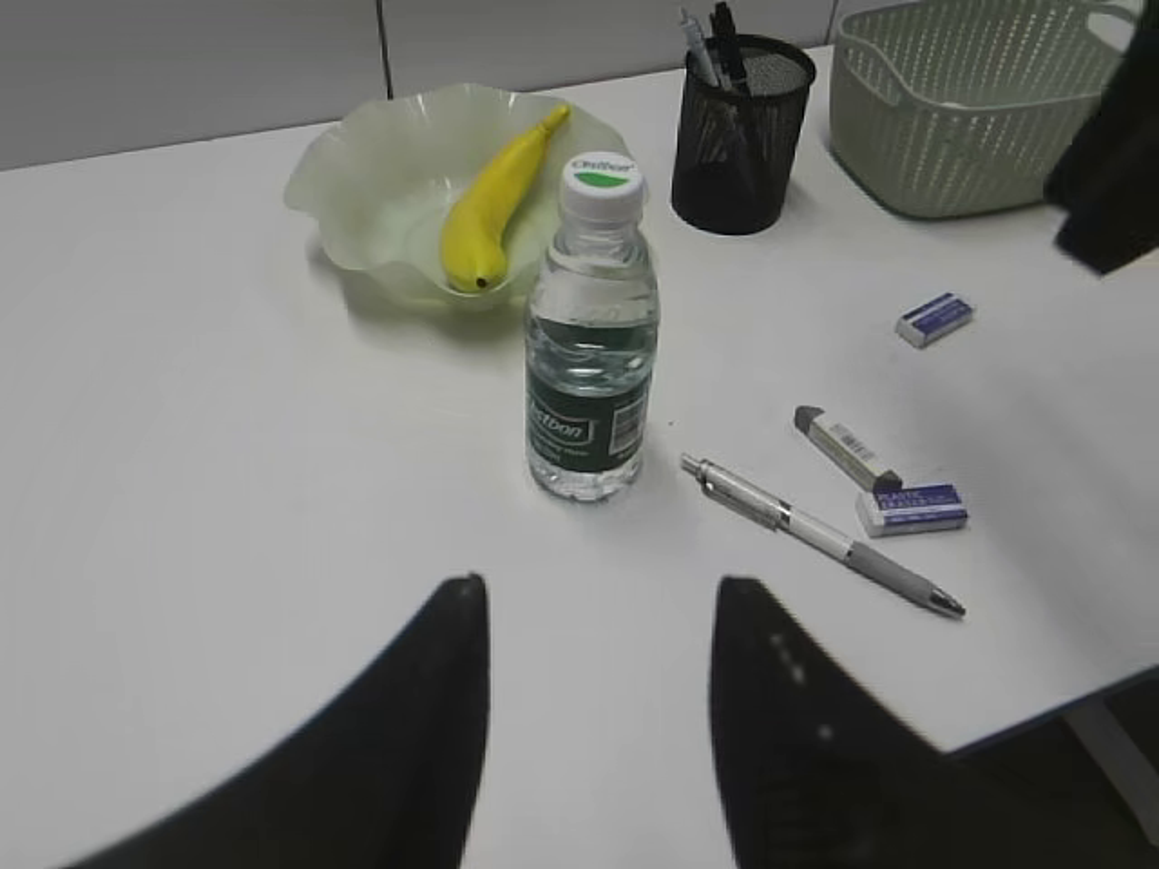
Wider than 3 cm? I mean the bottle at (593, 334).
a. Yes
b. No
a
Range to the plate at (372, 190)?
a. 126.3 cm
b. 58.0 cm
b
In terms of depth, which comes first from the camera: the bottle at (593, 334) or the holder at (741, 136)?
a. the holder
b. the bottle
b
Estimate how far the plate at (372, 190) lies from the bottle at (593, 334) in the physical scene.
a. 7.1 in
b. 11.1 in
b
